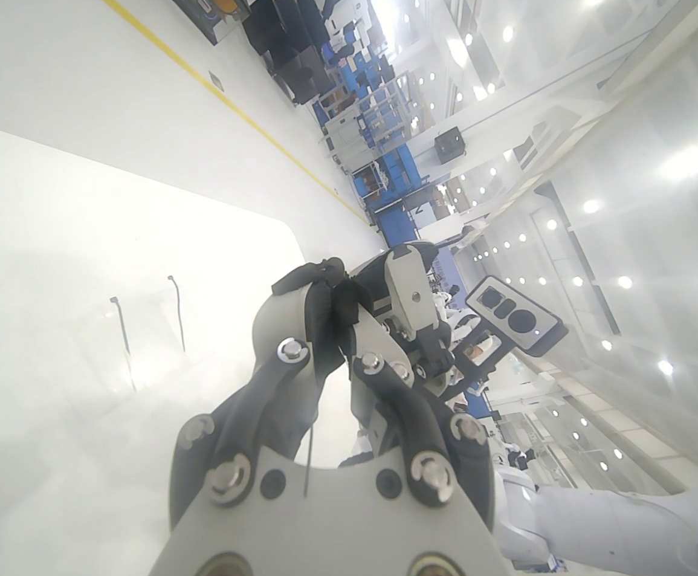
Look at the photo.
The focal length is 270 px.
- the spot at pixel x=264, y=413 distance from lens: 0.07 m
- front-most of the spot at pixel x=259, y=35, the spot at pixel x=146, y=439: the spot at pixel x=146, y=439
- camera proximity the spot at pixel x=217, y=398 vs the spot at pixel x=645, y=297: the spot at pixel x=217, y=398
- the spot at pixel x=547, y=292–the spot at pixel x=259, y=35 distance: 7.22 m
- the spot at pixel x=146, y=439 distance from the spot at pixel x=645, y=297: 6.39 m
